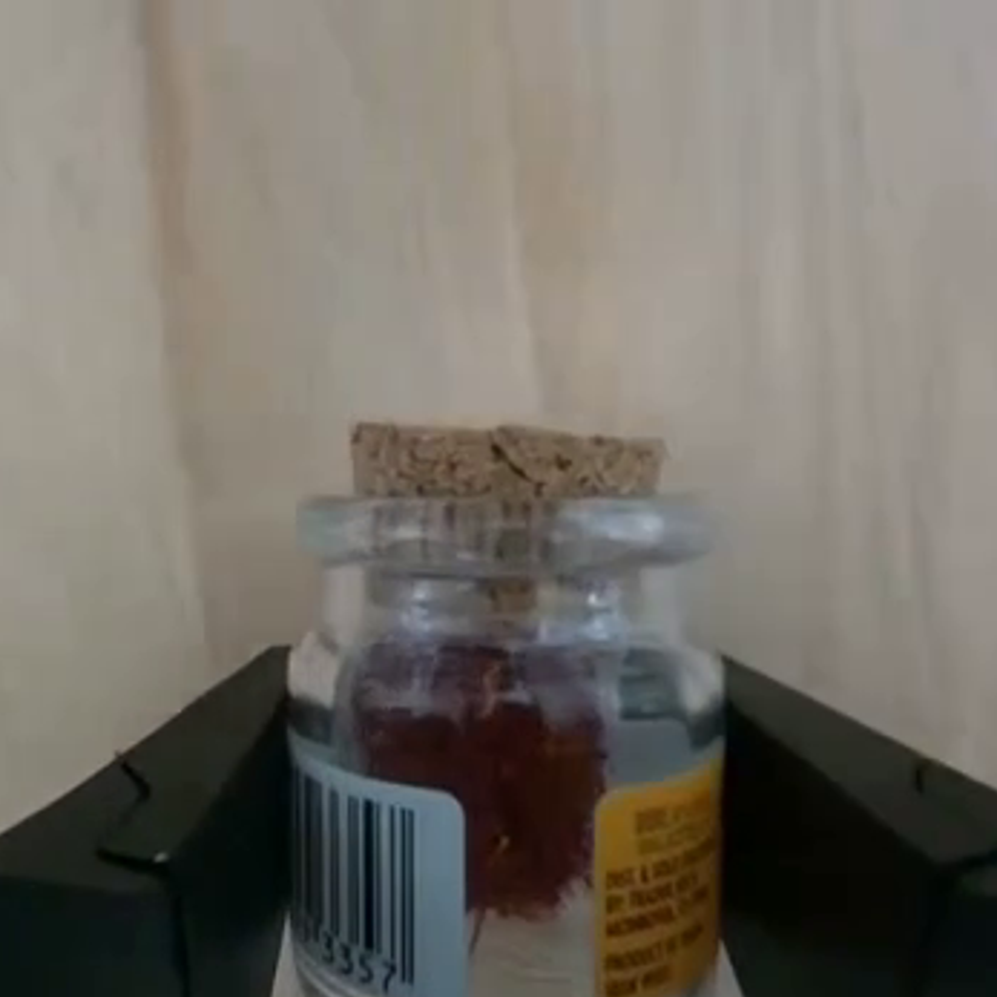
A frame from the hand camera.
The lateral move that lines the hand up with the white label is 12 mm to the left.
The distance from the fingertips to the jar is 37 mm.
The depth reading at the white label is 75 mm.
